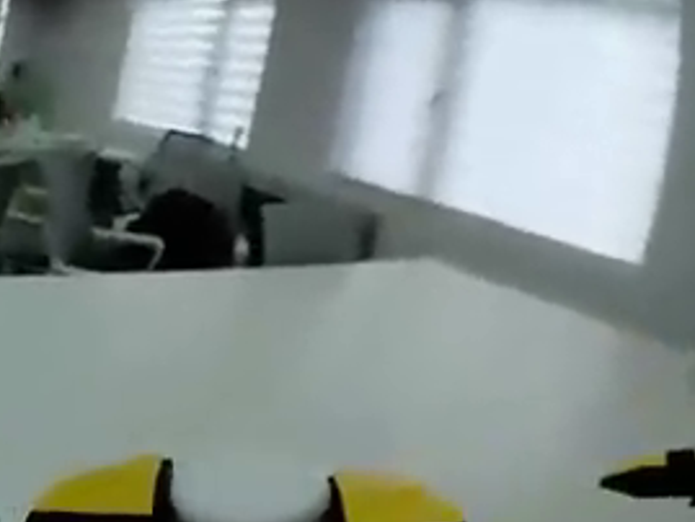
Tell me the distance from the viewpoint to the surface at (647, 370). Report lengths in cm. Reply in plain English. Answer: Along the camera's viewing axis, the surface at (647, 370) is 118.4 centimeters out.
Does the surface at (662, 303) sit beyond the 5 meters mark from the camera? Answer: no
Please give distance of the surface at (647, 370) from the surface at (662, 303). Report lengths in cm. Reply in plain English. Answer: The 3D distance between the surface at (647, 370) and the surface at (662, 303) comes to 110.7 centimeters.
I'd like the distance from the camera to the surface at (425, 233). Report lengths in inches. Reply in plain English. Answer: The range from the camera to the surface at (425, 233) is 110.7 inches.
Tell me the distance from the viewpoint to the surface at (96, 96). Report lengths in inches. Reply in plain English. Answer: The distance between the lens and the surface at (96, 96) is 188.2 inches.
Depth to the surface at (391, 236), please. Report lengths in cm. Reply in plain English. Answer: The distance from the camera to the surface at (391, 236) is 293.1 centimeters.
